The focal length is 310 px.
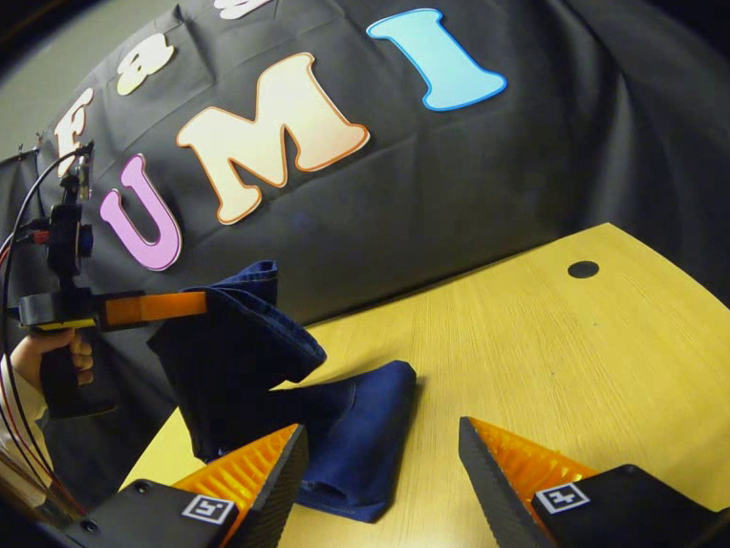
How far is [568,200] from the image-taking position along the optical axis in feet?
1.602

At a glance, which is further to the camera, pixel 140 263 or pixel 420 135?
pixel 140 263

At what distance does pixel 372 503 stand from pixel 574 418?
0.727 ft

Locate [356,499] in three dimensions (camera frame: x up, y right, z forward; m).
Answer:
(-0.243, -0.011, 0.222)

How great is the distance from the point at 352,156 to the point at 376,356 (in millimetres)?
395

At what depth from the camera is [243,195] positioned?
0.588 m

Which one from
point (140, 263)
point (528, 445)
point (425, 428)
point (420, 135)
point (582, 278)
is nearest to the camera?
point (528, 445)

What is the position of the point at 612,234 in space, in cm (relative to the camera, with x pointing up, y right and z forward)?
(9.7, 46.6, 44.5)

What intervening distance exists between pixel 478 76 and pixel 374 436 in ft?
2.124

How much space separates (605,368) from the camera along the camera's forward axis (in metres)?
0.245

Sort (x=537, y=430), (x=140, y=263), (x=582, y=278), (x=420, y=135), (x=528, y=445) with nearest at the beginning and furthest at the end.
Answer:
1. (x=528, y=445)
2. (x=537, y=430)
3. (x=582, y=278)
4. (x=420, y=135)
5. (x=140, y=263)

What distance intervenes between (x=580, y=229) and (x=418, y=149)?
36.7cm

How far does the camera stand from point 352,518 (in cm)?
21.8

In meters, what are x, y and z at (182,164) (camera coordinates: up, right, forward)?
(0.291, -0.413, 0.577)

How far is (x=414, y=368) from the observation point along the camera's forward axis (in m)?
0.411

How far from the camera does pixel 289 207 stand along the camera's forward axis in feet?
1.912

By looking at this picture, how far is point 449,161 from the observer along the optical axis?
0.494m

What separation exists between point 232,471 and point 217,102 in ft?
2.389

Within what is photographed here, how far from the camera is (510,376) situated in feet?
1.032

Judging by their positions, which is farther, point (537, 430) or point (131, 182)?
point (131, 182)

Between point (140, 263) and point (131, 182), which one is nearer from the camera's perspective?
point (131, 182)

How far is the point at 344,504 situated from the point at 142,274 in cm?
79.5

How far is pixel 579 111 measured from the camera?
1.351 ft
